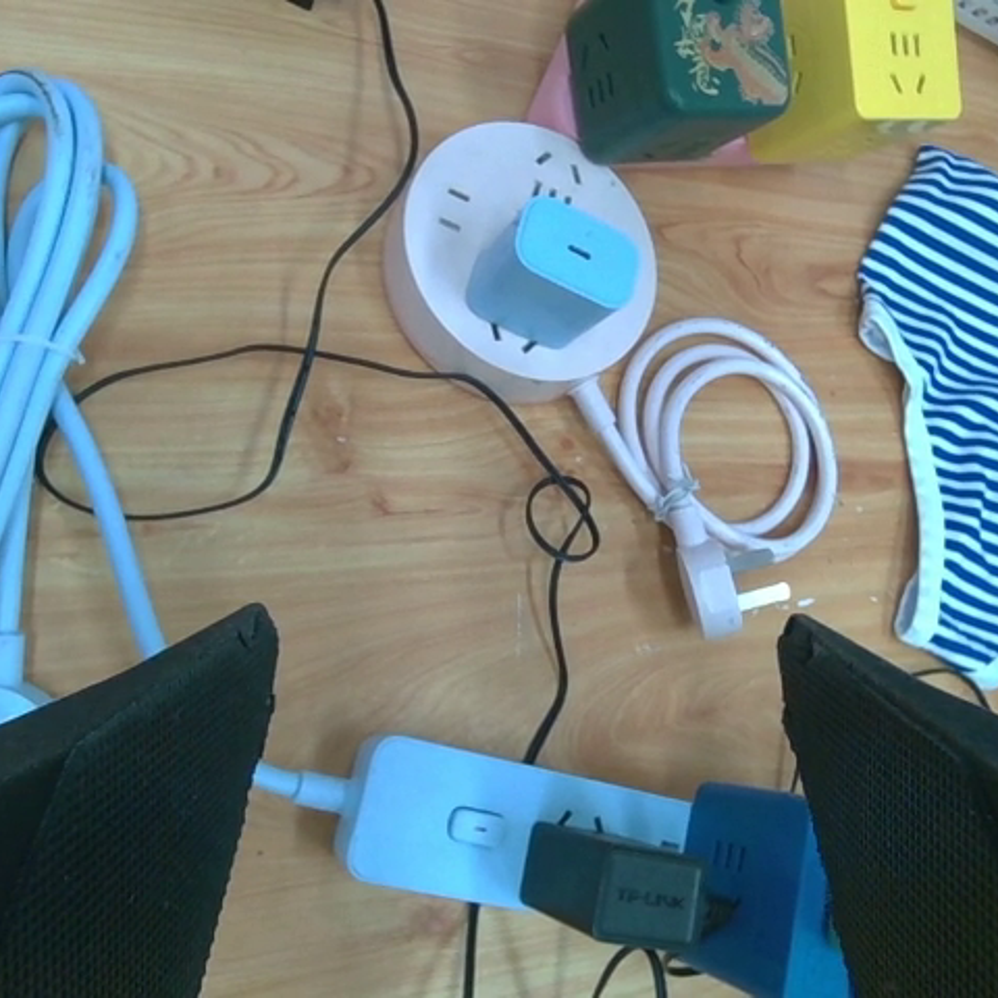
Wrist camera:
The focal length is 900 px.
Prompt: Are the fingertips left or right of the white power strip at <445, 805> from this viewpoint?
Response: Right.

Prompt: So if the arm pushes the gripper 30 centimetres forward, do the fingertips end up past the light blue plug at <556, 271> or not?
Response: Yes.

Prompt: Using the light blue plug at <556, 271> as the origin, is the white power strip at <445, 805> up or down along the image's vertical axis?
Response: Down.

